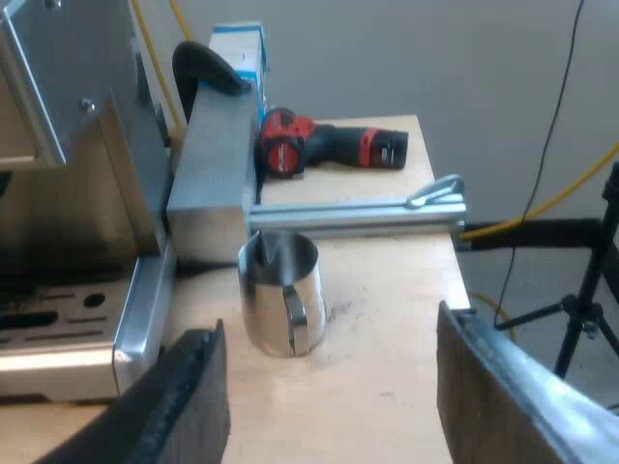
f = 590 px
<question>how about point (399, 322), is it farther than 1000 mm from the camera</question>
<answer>nope</answer>
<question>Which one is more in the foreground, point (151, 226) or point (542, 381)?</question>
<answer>point (542, 381)</answer>
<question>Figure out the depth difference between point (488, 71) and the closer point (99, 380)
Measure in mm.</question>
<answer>approx. 914 mm</answer>
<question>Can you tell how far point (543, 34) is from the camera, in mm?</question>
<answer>approx. 1344 mm</answer>
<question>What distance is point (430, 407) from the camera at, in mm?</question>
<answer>approx. 498 mm</answer>
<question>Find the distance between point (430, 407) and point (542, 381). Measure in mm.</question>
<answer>approx. 427 mm</answer>
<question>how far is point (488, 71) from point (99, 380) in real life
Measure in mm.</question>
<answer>approx. 1204 mm</answer>
